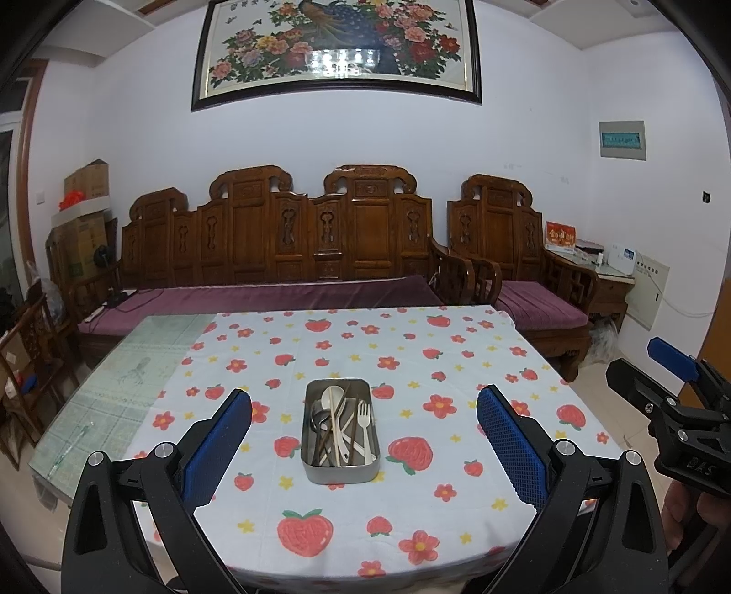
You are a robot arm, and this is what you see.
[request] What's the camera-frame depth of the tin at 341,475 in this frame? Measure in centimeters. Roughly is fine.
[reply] approximately 37 cm
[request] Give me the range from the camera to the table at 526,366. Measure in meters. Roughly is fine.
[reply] approximately 0.66 m
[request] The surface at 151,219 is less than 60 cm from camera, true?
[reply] no
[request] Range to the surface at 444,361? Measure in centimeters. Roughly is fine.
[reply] approximately 69 cm
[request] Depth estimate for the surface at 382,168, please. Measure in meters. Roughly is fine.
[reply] approximately 1.44 m
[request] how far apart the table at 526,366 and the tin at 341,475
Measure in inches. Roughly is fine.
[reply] approximately 22 in
